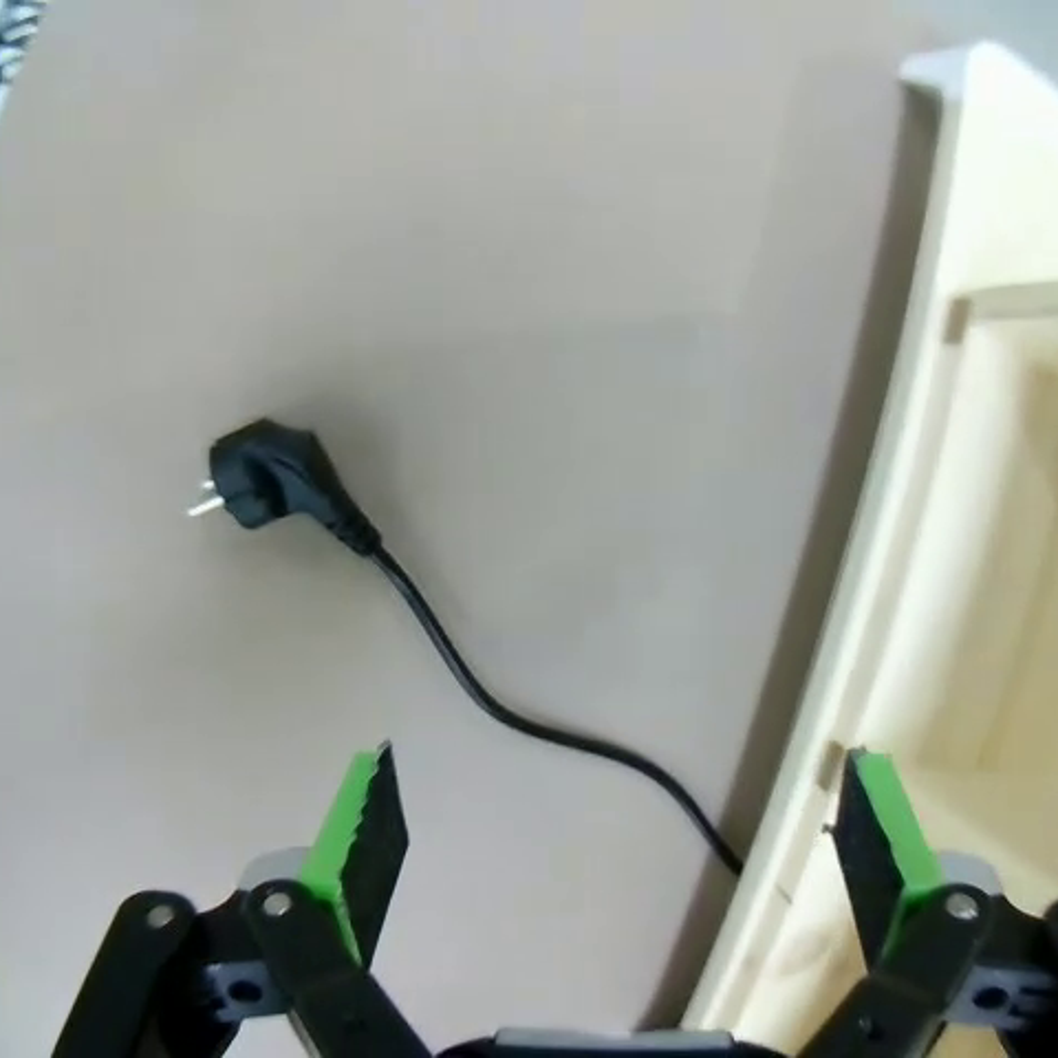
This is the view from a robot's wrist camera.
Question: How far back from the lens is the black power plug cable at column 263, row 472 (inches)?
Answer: Around 10.4 inches.

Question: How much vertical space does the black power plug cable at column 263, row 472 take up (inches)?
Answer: Around 1.4 inches.

